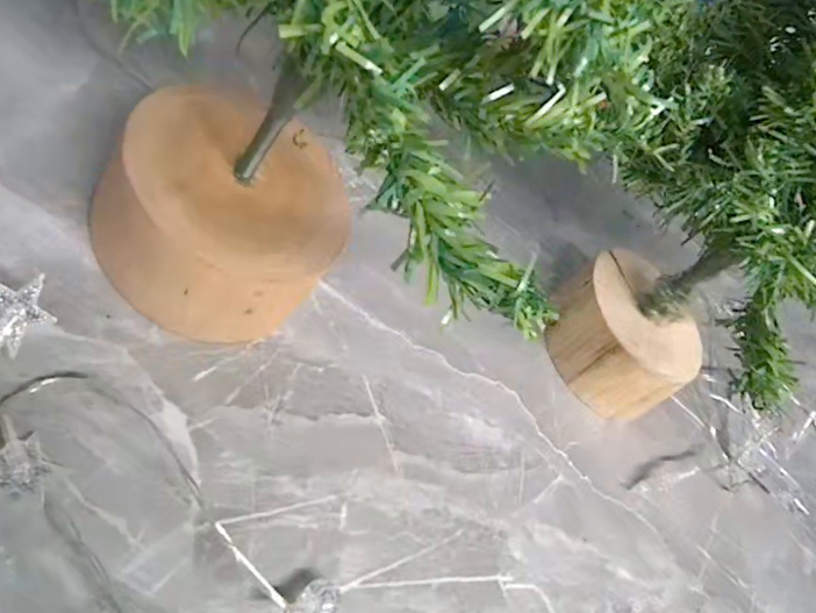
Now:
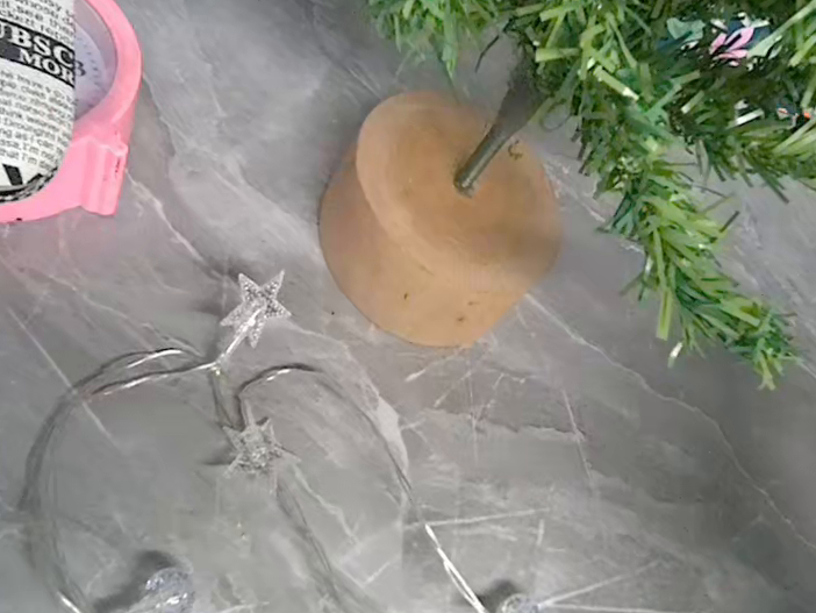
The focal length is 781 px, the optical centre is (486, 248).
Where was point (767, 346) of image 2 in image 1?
[526, 305]
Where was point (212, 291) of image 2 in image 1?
out of view
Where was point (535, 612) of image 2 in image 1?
[338, 595]
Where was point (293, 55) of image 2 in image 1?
[56, 49]
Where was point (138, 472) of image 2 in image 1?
out of view
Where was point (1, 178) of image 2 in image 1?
out of view
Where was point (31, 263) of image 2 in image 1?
out of view
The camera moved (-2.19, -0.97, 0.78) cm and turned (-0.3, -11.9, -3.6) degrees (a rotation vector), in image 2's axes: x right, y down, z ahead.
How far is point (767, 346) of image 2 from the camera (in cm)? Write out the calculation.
In image 1: (526, 305)
Lens distortion: small
Corrected for the turn = (526, 305) rotated by (0.3, 11.9, 3.6) degrees = (689, 310)
Disparity in x = 689 - 767 = -78 px
Pixels from centre = 689 - 486 = 203 px
Depth = (focal length * move right - pixels from centre * move ahead) / disparity = (781 * (-2.19) - 203 * 0.78) / (-78) = (-1710.39 - 158.34) / (-78) = -1868.73 / (-78) = 24.0 cm
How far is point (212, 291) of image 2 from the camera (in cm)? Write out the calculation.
In image 1: out of view, so can't triangulate
Depth by eye ~ 33.2 cm
